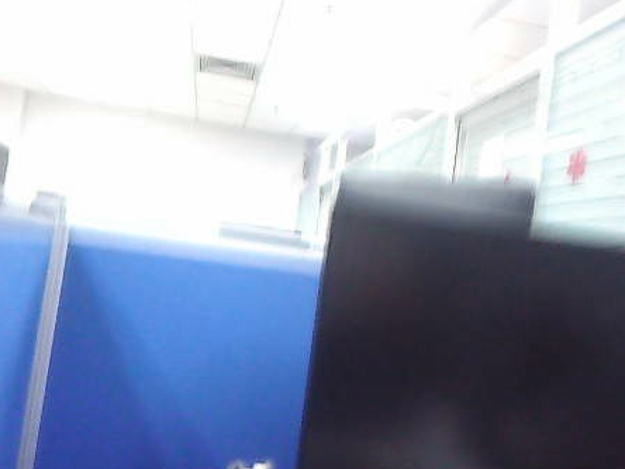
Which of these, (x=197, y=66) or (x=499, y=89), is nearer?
(x=499, y=89)

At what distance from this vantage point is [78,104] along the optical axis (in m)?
4.924

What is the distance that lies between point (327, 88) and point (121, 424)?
4.186 meters

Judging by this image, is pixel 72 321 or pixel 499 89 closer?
pixel 72 321

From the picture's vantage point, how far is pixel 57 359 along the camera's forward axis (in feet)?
2.042

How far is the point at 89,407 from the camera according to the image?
628mm

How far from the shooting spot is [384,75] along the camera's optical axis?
4271 mm

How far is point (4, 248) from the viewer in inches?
18.70

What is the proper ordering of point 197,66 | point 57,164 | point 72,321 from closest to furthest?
point 72,321, point 197,66, point 57,164

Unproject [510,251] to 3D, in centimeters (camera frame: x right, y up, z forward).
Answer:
(16.5, -1.4, 53.3)

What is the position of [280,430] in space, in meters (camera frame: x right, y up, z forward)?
(-0.033, -0.201, 0.662)

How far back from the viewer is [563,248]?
0.541m

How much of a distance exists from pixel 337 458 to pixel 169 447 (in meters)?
0.211

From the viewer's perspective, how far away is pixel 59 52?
172.14 inches

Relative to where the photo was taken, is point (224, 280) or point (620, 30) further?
point (620, 30)

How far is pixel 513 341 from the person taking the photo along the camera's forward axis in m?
0.533

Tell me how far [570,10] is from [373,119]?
2430 millimetres

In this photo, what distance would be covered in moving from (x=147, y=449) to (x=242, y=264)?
205mm

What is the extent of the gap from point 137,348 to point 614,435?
443 millimetres

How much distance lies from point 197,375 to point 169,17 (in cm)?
355.2

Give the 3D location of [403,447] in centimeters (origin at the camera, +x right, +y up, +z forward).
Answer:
(7.3, -17.0, 51.8)

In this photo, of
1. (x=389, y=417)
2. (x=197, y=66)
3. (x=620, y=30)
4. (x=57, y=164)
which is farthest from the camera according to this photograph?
(x=57, y=164)

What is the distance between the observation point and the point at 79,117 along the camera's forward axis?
4.920m
